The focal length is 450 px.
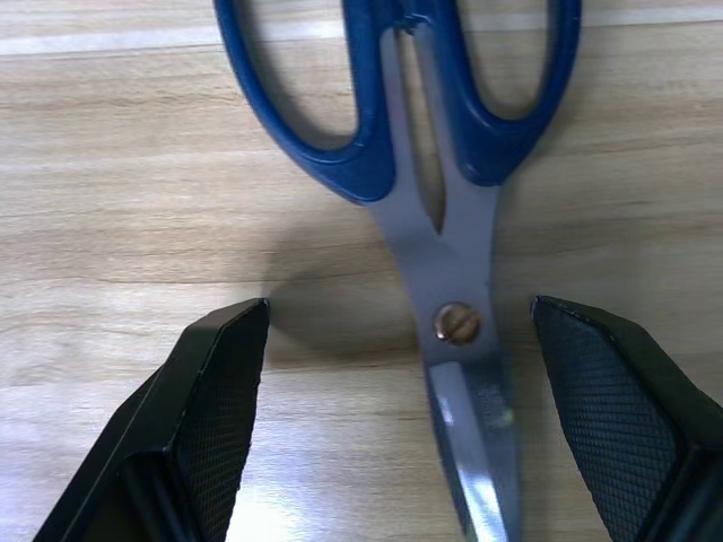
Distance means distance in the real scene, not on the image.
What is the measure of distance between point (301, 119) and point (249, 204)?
0.024 metres

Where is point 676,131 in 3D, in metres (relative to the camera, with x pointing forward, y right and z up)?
(0.106, 0.075, 0.034)

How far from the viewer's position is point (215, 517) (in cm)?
6.9

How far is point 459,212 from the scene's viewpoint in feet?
0.331

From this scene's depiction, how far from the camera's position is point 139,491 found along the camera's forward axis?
0.059 meters

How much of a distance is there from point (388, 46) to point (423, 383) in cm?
7.8

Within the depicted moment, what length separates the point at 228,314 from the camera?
85 mm

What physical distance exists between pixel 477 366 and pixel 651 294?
0.047 metres

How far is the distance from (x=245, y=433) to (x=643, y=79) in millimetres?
120

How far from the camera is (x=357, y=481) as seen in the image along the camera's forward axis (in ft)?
0.344

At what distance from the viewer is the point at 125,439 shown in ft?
0.191

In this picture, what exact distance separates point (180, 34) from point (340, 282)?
7.2 cm

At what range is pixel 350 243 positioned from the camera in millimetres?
106

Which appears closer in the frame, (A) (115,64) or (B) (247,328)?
(B) (247,328)

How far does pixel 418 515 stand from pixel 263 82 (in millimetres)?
109

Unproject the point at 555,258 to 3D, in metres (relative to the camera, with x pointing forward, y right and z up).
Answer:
(0.105, 0.045, 0.004)

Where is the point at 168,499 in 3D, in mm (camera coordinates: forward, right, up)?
(61, -27, -32)

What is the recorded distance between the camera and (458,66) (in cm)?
9.9

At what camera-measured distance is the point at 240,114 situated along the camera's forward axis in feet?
0.351

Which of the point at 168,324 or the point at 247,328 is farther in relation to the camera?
the point at 168,324
